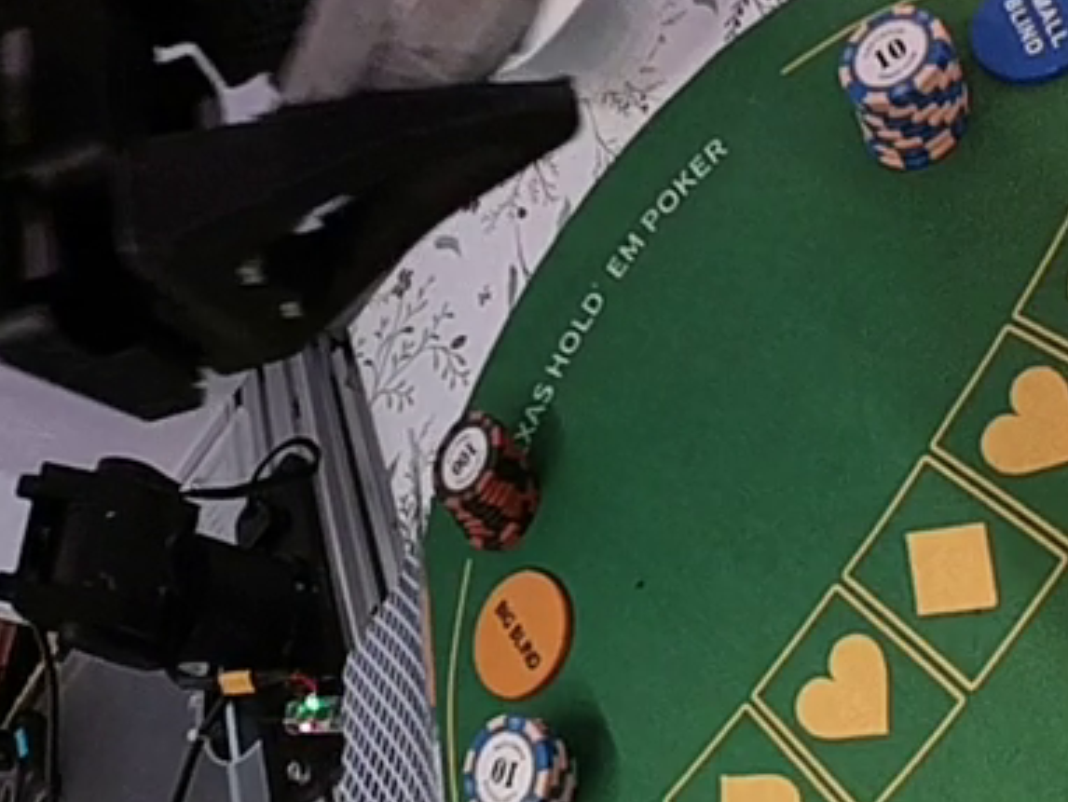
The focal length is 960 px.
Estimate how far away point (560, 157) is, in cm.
44.9
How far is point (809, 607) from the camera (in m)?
0.26
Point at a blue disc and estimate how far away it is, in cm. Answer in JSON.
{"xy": [1035, 26], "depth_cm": 25.0}
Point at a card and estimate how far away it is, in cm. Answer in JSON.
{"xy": [954, 568], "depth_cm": 23.1}
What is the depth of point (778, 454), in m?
0.29
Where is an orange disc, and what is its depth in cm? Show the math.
Location: (521, 632)
Edge pixels: (524, 571), (524, 697)
Size in pixels = 697 − 571 = 126 px
Real size ≈ 4.9 cm
Distance from the camera = focal length × real size ÷ size in pixels = 960 × 4.9 ÷ 126 = 37.3 cm
